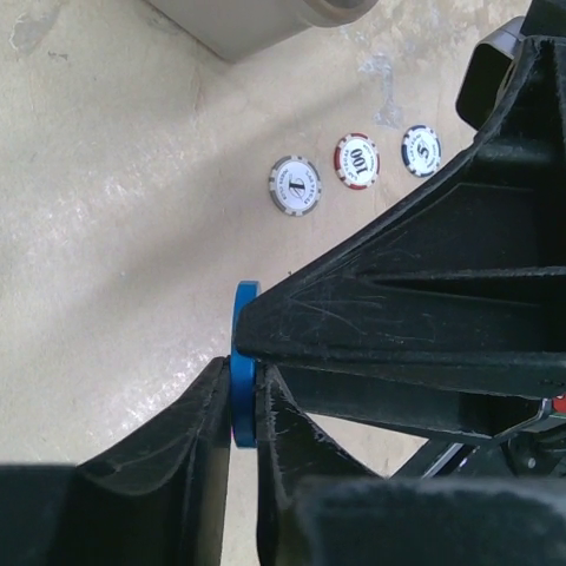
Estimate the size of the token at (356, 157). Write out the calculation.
True size ~ 4.0 cm
Edge pixels: (356, 133), (356, 189)
Apparent size = 189 - 133 = 56 px
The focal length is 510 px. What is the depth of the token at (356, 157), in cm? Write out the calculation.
Distance = focal length * true size / apparent size = 510 * 4.0 / 56 = 36.4 cm
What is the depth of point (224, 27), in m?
0.270
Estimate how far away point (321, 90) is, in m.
0.348
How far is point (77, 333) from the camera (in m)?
0.275
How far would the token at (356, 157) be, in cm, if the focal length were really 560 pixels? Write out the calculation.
Distance = focal length * true size / apparent size = 560 * 4.0 / 56 = 40.0 cm
